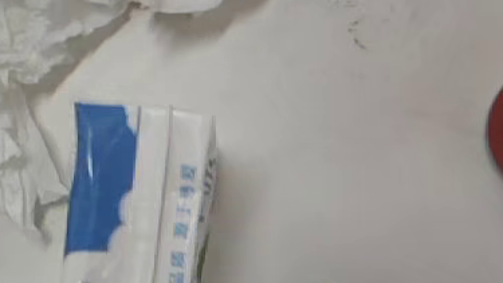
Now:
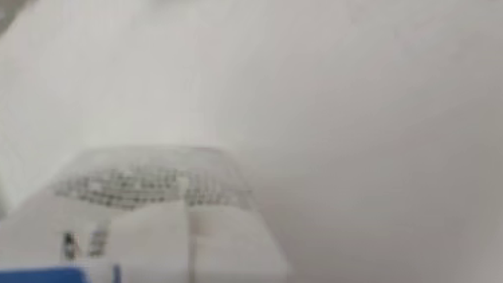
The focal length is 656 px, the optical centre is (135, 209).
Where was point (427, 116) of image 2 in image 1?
[334, 119]
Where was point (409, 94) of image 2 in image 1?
[323, 106]
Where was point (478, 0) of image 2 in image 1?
[358, 51]
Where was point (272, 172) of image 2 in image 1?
[242, 156]
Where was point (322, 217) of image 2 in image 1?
[275, 185]
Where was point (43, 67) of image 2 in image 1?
[97, 92]
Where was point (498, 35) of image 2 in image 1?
[372, 71]
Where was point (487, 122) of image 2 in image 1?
[371, 123]
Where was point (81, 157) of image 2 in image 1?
hidden
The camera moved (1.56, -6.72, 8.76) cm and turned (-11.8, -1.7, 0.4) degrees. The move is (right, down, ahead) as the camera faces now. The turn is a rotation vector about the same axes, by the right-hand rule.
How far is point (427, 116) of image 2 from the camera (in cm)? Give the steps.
Match in image 1: (334, 119)
Lens distortion: small
With the camera's turn undone = (334, 119) rotated by (11.8, 1.7, -0.4) degrees = (365, -28)
Parallax in y = -28 - 116 = -144 px
Pixels from centre = -28 - 209 = -237 px
Depth = (focal length × move down - pixels from centre × move ahead) / parallax = (656 × (-6.72) - (-237) × 8.76) / (-144) = (-4408.32 - (-2076.12)) / (-144) = -2332.2 / (-144) = 16.2 cm
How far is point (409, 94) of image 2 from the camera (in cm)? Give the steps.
Match in image 1: (323, 106)
Lens distortion: small
With the camera's turn undone = (323, 106) rotated by (11.8, 1.7, -0.4) degrees = (354, -42)
Parallax in y = -42 - 94 = -136 px
Pixels from centre = -42 - 209 = -251 px
Depth = (focal length × move down - pixels from centre × move ahead) / parallax = (656 × (-6.72) - (-251) × 8.76) / (-136) = (-4408.32 - (-2198.76)) / (-136) = -2209.56 / (-136) = 16.2 cm
